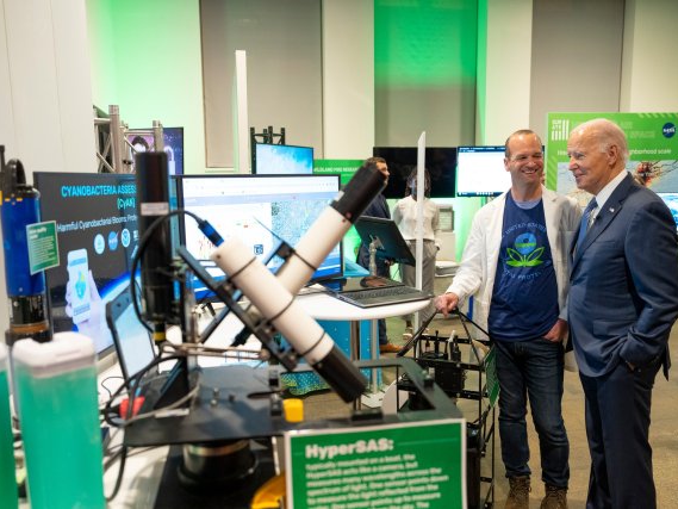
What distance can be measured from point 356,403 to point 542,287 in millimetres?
1319

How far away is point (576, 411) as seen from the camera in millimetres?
3005

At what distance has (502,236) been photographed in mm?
2050

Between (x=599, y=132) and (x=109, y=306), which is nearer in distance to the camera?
(x=109, y=306)

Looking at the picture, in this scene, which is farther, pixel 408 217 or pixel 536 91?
pixel 536 91

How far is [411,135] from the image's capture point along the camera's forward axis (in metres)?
6.79

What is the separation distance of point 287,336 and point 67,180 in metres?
0.78

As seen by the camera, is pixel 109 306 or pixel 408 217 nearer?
pixel 109 306

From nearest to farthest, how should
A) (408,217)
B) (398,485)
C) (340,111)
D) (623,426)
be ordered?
(398,485) → (623,426) → (408,217) → (340,111)

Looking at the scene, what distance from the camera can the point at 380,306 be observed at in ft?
6.75

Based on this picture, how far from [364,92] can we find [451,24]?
157cm

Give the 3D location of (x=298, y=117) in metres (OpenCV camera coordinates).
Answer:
(-0.48, -1.64, 6.29)

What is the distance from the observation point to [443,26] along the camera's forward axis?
671cm

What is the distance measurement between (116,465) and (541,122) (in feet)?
23.4

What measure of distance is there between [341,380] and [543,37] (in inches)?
284

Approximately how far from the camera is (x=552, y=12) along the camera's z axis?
6765 mm

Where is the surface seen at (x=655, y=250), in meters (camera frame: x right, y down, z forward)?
(0.96, -0.01, 1.60)

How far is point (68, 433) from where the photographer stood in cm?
73

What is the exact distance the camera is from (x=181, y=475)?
0.82m

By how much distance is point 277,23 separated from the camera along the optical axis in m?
6.12

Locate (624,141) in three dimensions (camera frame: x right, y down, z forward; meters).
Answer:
(0.97, -0.39, 1.80)

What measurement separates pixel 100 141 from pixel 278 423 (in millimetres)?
2028

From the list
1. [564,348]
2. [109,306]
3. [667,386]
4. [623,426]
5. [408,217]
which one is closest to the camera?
[109,306]
